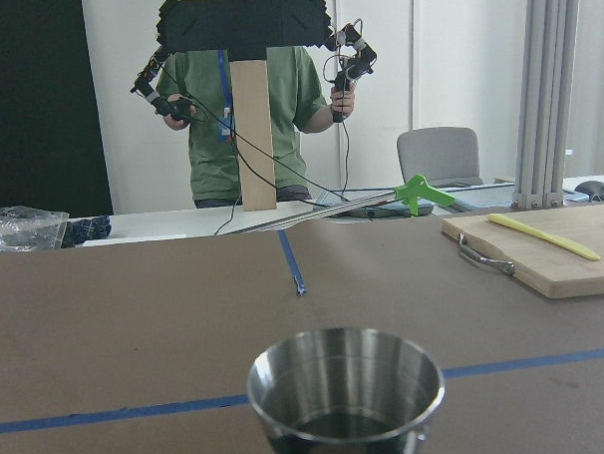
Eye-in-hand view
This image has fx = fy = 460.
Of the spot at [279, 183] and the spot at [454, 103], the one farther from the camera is the spot at [454, 103].
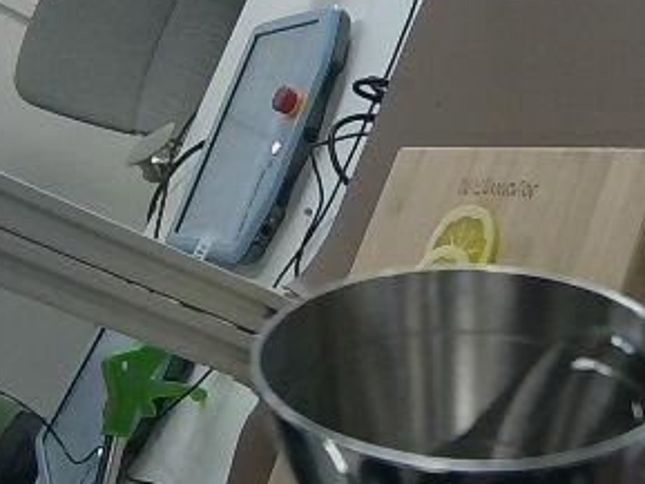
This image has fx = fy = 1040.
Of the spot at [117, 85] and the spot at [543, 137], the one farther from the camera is the spot at [117, 85].
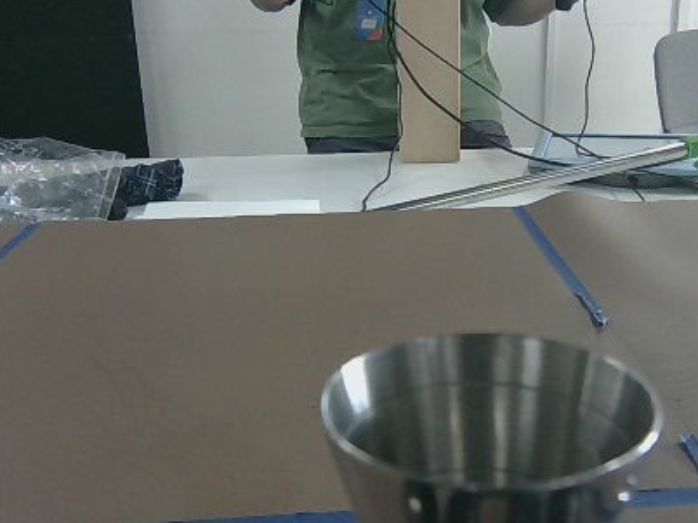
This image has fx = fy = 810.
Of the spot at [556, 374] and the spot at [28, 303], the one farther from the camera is the spot at [28, 303].
